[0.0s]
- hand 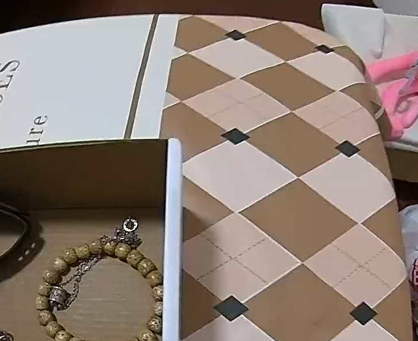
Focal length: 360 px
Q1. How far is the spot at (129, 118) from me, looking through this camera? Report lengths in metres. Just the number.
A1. 0.262

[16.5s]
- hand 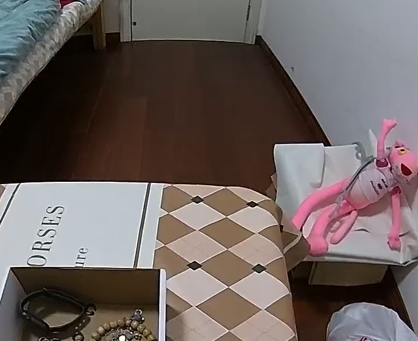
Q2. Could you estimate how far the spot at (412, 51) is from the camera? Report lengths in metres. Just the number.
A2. 0.845

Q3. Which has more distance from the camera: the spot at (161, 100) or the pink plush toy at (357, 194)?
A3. spot at (161, 100)

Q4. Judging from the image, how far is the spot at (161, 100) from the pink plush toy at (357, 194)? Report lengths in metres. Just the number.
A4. 1.115

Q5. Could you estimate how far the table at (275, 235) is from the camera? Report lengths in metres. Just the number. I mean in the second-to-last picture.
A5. 0.218

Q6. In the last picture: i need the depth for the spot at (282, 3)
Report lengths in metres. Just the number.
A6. 1.950

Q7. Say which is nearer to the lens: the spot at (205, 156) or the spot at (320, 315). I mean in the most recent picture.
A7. spot at (320, 315)

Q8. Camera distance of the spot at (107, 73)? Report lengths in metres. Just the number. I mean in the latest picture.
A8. 1.974

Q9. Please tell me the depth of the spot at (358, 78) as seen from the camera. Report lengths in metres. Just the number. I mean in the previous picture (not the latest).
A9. 0.301

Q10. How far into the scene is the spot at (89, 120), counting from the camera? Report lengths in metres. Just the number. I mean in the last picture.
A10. 1.563

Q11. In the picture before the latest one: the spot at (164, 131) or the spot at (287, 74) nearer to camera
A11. spot at (164, 131)

